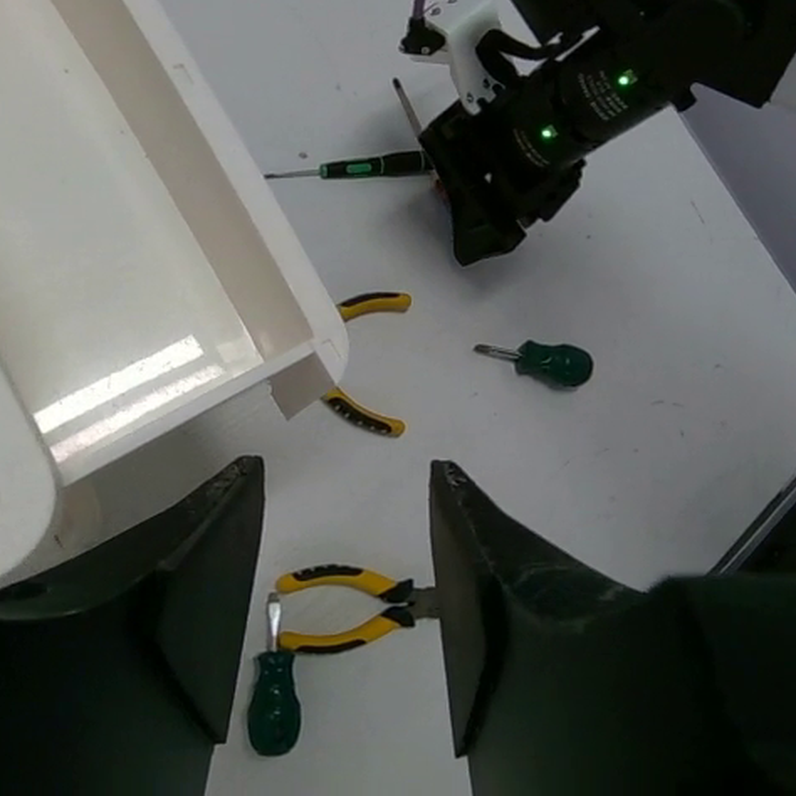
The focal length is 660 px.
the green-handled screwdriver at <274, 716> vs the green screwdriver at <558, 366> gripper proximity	The green-handled screwdriver.
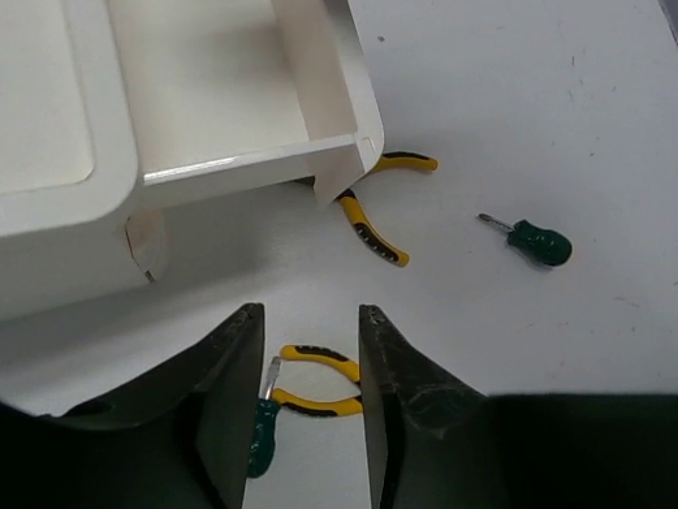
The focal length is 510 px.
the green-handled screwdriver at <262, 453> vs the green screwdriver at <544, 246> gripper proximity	The green-handled screwdriver.
